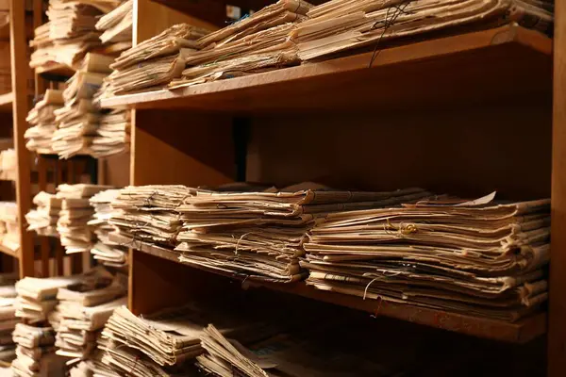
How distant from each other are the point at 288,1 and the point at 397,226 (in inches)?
23.9

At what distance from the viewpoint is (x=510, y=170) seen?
4.39 feet

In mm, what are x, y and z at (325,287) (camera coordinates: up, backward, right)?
(-194, -1044, 84)

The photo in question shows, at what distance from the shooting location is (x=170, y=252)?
1480 mm

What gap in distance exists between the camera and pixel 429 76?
1.05 m

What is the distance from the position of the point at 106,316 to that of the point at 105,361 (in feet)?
0.97

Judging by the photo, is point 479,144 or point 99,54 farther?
point 99,54

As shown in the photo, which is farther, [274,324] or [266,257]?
[274,324]

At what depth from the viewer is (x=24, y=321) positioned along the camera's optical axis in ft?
7.89

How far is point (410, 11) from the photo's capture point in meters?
0.89

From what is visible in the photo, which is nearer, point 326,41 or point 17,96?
point 326,41

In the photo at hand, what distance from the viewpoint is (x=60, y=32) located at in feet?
7.45

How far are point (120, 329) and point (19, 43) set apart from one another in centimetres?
169

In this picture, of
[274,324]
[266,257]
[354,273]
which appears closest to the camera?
[354,273]

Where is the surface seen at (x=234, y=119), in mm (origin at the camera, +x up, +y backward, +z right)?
(263, -2025, -184)

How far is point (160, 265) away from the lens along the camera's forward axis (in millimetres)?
1801

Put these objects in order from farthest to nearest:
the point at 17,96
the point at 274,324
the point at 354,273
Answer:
the point at 17,96 → the point at 274,324 → the point at 354,273

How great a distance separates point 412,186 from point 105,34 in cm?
132

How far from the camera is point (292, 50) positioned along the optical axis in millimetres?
1162

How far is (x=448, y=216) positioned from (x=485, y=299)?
14 cm

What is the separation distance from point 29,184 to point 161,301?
1.23 meters

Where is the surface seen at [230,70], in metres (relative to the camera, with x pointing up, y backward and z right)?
(0.29, -1.29, -0.13)

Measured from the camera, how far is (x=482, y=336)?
2.73ft
